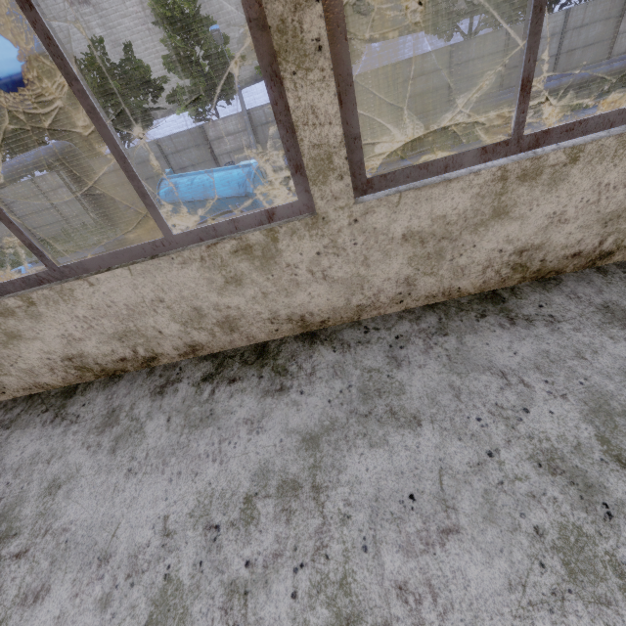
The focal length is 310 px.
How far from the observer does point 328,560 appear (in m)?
1.22

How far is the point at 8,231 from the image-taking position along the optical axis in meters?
21.9

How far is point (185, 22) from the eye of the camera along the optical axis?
19.3 meters

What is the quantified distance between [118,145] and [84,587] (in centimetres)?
193

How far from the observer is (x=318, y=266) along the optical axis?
5.98ft

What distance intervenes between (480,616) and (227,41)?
2966 centimetres

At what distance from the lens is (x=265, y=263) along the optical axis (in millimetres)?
1788

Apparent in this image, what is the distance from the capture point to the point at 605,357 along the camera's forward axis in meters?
1.52

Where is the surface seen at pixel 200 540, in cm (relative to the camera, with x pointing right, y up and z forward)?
(-50, -100, 138)

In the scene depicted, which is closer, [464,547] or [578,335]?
[464,547]

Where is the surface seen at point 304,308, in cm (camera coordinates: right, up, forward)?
(-5, 3, 203)

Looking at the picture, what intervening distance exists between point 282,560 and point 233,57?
27.3m

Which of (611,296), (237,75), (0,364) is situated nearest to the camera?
(611,296)

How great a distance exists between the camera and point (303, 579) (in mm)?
1192

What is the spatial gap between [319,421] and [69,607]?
129cm

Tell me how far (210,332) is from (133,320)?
0.48 metres

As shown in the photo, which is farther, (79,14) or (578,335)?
(79,14)

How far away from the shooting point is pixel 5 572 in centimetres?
149

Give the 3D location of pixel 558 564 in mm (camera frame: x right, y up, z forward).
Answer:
(828, -848, 1054)

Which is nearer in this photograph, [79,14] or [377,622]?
[377,622]

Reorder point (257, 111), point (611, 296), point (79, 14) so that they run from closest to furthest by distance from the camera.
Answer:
point (611, 296) → point (257, 111) → point (79, 14)

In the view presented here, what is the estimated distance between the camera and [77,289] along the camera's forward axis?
182 cm

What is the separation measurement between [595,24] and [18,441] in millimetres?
27416
